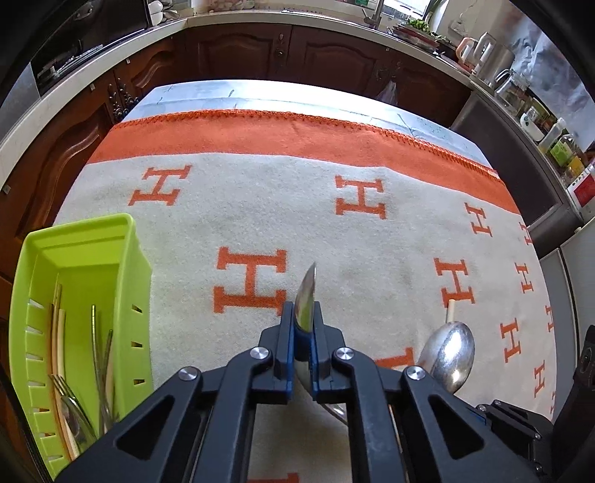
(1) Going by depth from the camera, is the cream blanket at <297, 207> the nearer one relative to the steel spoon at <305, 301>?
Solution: no
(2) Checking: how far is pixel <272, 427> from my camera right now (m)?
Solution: 0.103 metres
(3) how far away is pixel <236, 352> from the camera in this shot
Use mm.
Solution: 121 millimetres
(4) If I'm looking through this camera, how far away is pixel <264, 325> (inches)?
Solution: 5.2 inches
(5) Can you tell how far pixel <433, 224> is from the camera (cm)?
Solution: 19.3 centimetres
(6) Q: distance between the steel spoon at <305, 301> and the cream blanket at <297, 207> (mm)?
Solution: 85 millimetres
